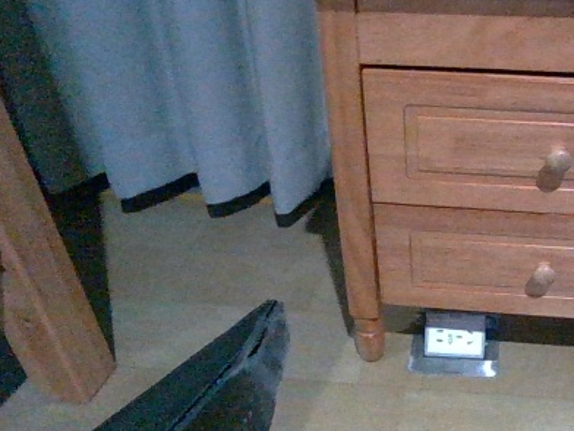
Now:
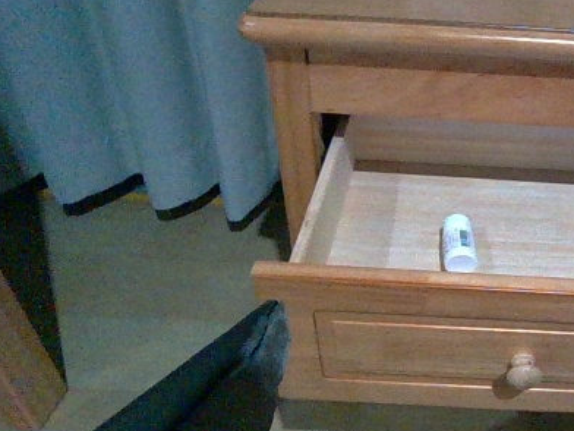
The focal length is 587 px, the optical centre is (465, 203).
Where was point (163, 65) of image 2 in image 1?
[219, 58]
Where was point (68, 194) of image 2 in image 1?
[126, 188]
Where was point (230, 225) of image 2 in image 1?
[278, 219]
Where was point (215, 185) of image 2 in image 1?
[265, 182]
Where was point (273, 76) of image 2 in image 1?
[322, 27]
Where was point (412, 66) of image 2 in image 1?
[459, 10]
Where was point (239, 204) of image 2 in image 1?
[287, 196]
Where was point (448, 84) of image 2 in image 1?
[496, 29]
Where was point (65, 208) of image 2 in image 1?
[123, 204]
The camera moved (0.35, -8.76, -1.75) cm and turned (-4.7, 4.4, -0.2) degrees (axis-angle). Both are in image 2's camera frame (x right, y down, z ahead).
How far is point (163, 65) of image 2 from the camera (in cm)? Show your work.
Same point in image 1: (219, 58)
Lens distortion: small
With the camera's turn undone = (219, 58) rotated by (4.7, -4.4, 0.2) degrees = (158, -2)
Disparity in y = -2 - 65 = -67 px
Pixels from centre = -2 - 203 = -205 px
Depth = (focal length * move down - pixels from centre * move ahead) / disparity = (587 * (-8.76) - (-205) * (-1.75)) / (-67) = (-5142.12 - 358.75) / (-67) = -5500.87 / (-67) = 82.1 cm
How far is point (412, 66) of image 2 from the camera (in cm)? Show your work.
Same point in image 1: (459, 10)
Lens distortion: small
With the camera's turn undone = (459, 10) rotated by (4.7, -4.4, 0.2) degrees = (414, -46)
Disparity in y = -46 - 66 = -112 px
Pixels from centre = -46 - 203 = -249 px
Depth = (focal length * move down - pixels from centre * move ahead) / disparity = (587 * (-8.76) - (-249) * (-1.75)) / (-112) = (-5142.12 - 435.75) / (-112) = -5577.87 / (-112) = 49.8 cm
